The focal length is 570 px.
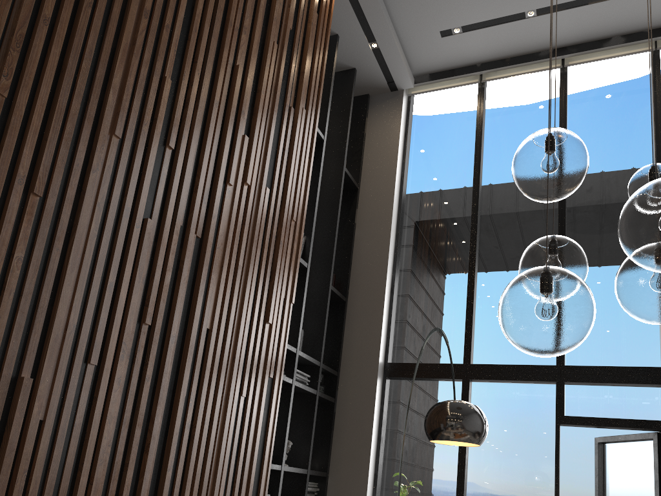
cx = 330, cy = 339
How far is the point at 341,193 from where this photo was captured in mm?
5954

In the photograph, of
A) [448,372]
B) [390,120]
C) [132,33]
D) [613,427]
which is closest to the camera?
[132,33]

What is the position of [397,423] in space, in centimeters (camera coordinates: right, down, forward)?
(69, 86, 580)

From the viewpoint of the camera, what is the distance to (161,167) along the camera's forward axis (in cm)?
322

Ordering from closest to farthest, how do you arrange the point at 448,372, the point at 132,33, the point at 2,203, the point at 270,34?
the point at 2,203
the point at 132,33
the point at 270,34
the point at 448,372

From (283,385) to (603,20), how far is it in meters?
4.79

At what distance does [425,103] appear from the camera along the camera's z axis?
22.1 feet

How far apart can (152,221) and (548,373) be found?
3.80m

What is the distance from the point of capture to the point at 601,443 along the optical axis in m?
5.56

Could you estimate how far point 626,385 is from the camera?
5015mm

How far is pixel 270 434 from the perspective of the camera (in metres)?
4.29

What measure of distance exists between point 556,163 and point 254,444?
295 cm

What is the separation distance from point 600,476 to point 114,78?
5.26 metres

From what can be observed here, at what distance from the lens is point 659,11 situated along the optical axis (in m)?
5.44

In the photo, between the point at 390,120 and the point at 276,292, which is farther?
the point at 390,120

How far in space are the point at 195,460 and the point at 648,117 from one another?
17.7ft

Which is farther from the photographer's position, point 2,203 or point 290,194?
point 290,194

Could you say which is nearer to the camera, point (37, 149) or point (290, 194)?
point (37, 149)

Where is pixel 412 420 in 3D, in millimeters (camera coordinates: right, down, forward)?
(831, 815, 5750)

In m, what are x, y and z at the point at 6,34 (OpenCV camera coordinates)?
(-1.35, -1.27, 2.36)

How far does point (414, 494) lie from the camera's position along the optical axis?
18.2 ft

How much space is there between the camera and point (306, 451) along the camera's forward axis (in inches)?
209

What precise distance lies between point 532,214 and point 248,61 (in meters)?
3.29
